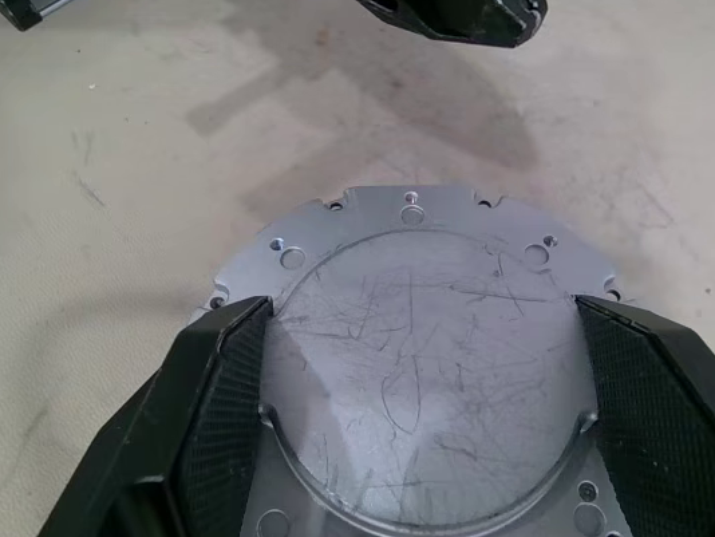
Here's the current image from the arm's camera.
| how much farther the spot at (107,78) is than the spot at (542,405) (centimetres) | 8.3 |
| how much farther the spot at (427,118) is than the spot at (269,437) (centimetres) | 8.1 |
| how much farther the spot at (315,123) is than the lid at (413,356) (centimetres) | 7.2 |
